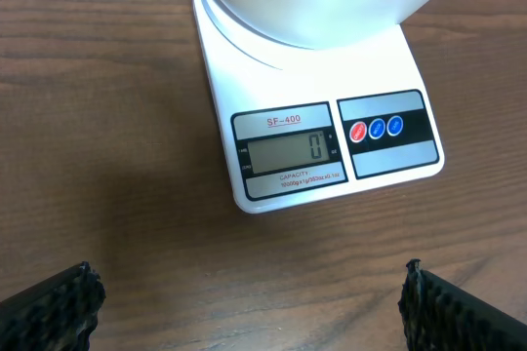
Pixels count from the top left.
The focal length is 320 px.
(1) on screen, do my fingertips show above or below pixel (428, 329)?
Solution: Above.
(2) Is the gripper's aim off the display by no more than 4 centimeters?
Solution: Yes.
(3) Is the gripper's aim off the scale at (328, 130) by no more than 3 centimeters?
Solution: No.
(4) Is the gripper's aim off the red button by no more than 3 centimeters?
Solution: No.
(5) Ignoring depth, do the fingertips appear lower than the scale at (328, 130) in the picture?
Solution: Yes.
